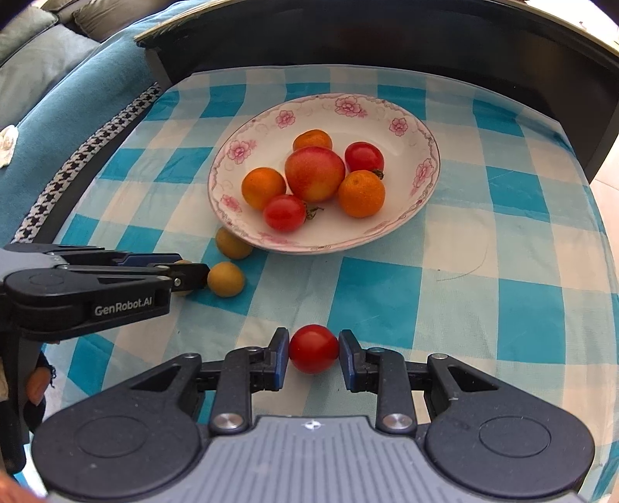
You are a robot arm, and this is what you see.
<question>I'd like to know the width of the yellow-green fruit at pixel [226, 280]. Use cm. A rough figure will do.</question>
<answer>3 cm</answer>
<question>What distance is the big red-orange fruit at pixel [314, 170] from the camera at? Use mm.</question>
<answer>191 mm</answer>
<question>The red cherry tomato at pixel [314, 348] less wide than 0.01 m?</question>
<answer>No</answer>
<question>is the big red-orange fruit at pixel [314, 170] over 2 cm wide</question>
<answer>Yes</answer>
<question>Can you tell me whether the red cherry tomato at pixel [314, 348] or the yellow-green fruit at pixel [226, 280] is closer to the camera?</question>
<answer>The red cherry tomato</answer>
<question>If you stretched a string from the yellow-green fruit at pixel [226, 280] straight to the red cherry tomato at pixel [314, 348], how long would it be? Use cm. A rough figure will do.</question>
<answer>9 cm</answer>
